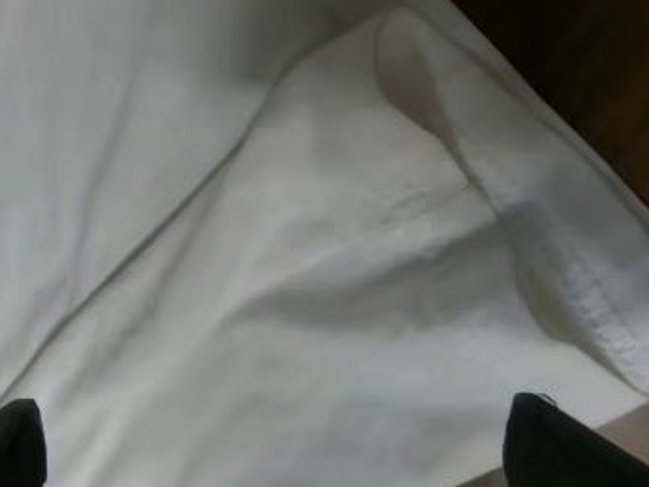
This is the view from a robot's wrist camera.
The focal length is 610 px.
Query: Which way is the white fabric @ [0, 217], left or right of the gripper jaws?
A: left
B: right
Result: A
Query: Quick check: fingertips to the white fabric @ [0, 217], along the approach axis, how far?
A: 131 mm
B: 271 mm
C: 63 mm
D: 563 mm
Result: A
